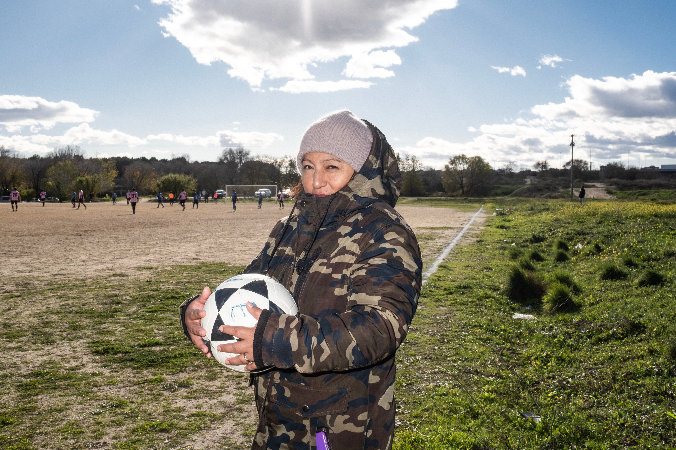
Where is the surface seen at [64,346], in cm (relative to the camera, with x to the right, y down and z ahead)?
(-350, 156, 598)

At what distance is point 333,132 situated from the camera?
6.83 feet

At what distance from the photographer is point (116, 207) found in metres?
48.2

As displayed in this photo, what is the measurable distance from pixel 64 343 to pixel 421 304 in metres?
5.57

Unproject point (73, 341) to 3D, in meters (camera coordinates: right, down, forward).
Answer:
(-3.49, 1.54, 6.18)

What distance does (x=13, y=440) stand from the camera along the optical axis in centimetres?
377

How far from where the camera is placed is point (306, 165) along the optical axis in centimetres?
222

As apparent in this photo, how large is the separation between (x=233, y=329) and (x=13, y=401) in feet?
14.1

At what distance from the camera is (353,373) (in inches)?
71.2

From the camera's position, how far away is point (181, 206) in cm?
5294

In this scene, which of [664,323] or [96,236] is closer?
[664,323]

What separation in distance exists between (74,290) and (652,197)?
53635mm

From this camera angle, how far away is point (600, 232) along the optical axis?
14766 mm

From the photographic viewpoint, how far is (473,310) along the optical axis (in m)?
7.96

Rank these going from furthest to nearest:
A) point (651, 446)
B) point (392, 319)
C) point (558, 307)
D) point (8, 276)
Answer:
point (8, 276)
point (558, 307)
point (651, 446)
point (392, 319)

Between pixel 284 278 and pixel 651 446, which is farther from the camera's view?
pixel 651 446

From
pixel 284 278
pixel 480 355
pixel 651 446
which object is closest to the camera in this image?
pixel 284 278

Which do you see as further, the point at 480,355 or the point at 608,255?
the point at 608,255

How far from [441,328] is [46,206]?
5453 centimetres

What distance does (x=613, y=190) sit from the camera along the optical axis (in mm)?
79250

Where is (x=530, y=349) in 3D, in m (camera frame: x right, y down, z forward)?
(2.47, 1.59, 5.99)

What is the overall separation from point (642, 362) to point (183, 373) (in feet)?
16.5

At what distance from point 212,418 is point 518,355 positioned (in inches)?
147
